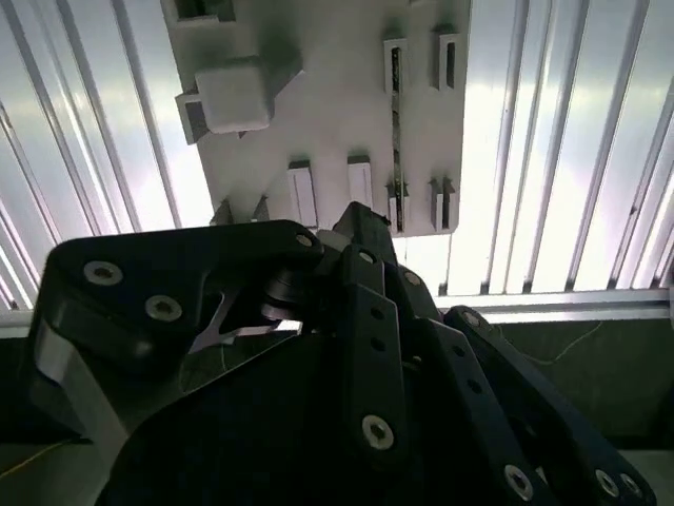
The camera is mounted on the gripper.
Which is the closer of the two, the spot at (152, 32) or the spot at (151, 308)?

The spot at (151, 308)

Which is the closer of the two, the spot at (255, 90) or the spot at (52, 156)?

The spot at (255, 90)

Which is the closer of the two, the spot at (106, 417) or the spot at (550, 385)?

The spot at (106, 417)

Work out how far the spot at (106, 417) is from the spot at (550, 385). Give it in meters.

About 0.101 m

How far would I have to move to get from the spot at (671, 114) to the spot at (255, 90) in a straight line (meters)?

About 0.321 m

